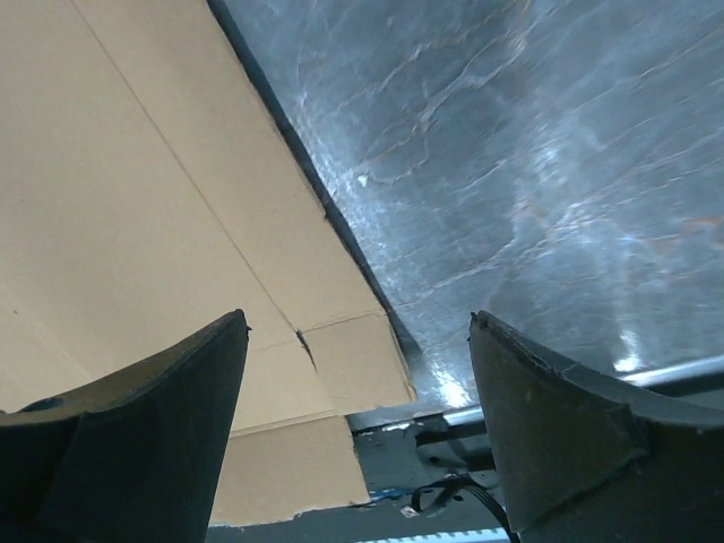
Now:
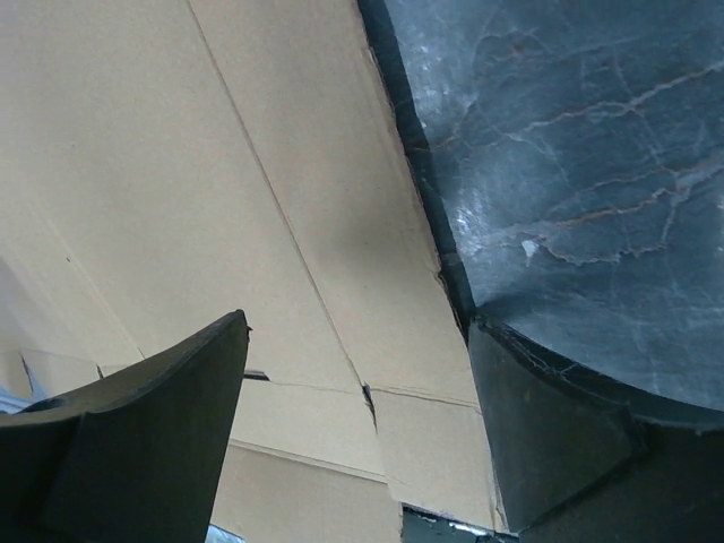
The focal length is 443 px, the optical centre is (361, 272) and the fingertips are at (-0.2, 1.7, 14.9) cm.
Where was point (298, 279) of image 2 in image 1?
[230, 257]
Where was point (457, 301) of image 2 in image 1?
[340, 231]
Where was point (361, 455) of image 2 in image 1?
[308, 397]
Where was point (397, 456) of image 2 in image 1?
[333, 377]
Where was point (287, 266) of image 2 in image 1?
[221, 249]
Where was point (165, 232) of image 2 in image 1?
[111, 251]
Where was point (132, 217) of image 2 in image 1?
[80, 248]
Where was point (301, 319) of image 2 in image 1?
[239, 291]
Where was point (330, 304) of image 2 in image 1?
[258, 269]
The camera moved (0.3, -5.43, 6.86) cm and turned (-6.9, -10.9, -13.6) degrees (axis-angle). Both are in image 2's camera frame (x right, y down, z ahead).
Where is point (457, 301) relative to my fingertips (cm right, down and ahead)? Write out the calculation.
Match in image 1: (340, 231)
Lens distortion: small
Without the rotation = (340, 231) rotated by (6.9, 10.9, 13.6) degrees = (442, 182)
Disparity in y = 182 - 301 = -119 px
Pixels from centre = 182 - 272 = -90 px
Depth = (focal length * move down - pixels from centre * move ahead) / disparity = (443 * (-5.43) - (-90) * 6.86) / (-119) = (-2405.49 - (-617.4)) / (-119) = -1788.09 / (-119) = 15.0 cm
Right of the camera = (x - centre x) * depth / focal length = (457 - 361) * 15.0 / 443 = 3.3 cm
Down from the camera = (y - centre y) * depth / focal length = (301 - 272) * 15.0 / 443 = 1.0 cm
Offset = (right, down, depth) - fingertips = (3.3, 1.0, 15.0) - (-0.2, 1.7, 14.9) = (3.5, -0.7, 0.1) cm
Between the fingers? maybe
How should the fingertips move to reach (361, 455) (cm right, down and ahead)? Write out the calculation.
Match in image 1: (308, 397)
Lens distortion: small
Without the rotation = (308, 397) rotated by (6.9, 10.9, 13.6) degrees = (371, 335)
Disparity in y = 335 - 455 = -120 px
Pixels from centre = 335 - 272 = 63 px
Depth = (focal length * move down - pixels from centre * move ahead) / disparity = (443 * (-5.43) - 63 * 6.86) / (-120) = (-2405.49 - 432.18) / (-120) = -2837.67 / (-120) = 23.6 cm
Right of the camera = (x - centre x) * depth / focal length = (361 - 361) * 23.6 / 443 = 0.0 cm
Down from the camera = (y - centre y) * depth / focal length = (455 - 272) * 23.6 / 443 = 9.7 cm
Offset = (right, down, depth) - fingertips = (0.0, 9.7, 23.6) - (-0.2, 1.7, 14.9) = (0.2, 8.0, 8.7) cm
Between the fingers? no
